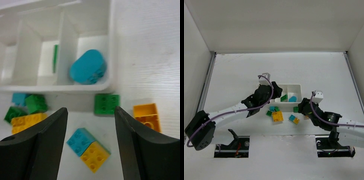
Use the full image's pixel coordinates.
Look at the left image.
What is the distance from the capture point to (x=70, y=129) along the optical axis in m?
0.272

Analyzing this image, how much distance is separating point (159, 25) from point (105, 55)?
0.104 m

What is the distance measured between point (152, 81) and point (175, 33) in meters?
0.089

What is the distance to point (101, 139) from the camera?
24.9cm

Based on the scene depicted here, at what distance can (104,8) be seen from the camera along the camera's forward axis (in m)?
0.224

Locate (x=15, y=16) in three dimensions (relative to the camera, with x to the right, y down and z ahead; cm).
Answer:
(-13.1, -13.0, 26.5)

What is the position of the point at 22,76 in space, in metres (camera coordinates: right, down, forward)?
(-0.122, -0.025, 0.271)

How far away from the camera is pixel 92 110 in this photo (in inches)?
10.41

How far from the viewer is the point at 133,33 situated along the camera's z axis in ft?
0.857

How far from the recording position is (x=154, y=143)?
5.0 cm

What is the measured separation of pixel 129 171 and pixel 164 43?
22.5 centimetres

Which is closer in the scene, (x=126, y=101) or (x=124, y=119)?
(x=124, y=119)

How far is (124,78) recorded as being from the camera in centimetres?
25.2

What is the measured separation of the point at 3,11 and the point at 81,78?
0.179 metres

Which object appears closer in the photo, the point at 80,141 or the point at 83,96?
the point at 80,141

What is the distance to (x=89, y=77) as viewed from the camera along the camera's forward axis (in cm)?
23.6

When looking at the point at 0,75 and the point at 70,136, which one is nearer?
the point at 70,136

